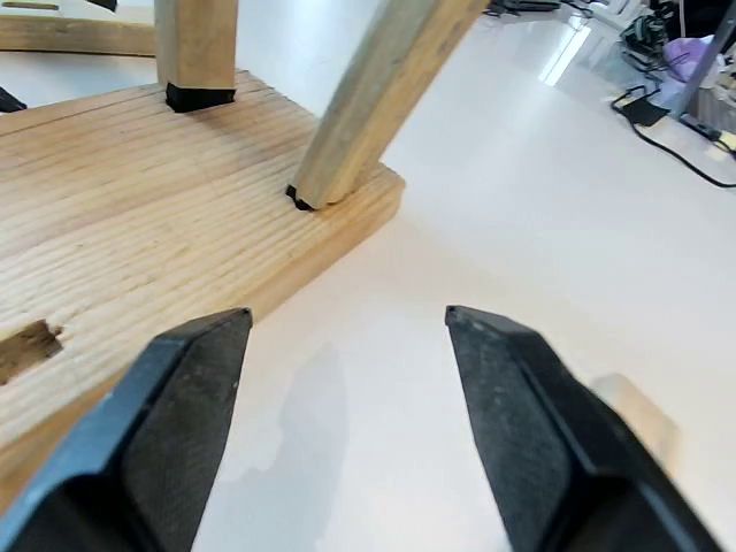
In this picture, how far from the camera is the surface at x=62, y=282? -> About 104 millimetres from the camera.
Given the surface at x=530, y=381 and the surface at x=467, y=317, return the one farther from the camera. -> The surface at x=467, y=317 is deeper.
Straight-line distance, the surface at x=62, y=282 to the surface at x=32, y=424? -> Approximately 42 millimetres.
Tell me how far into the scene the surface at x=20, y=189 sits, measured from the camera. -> 118 millimetres.
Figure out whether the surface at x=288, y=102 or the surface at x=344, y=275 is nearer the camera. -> the surface at x=344, y=275
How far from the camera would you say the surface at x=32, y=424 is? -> Depth: 82 millimetres.
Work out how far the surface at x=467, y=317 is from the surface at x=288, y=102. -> About 175 millimetres apart.
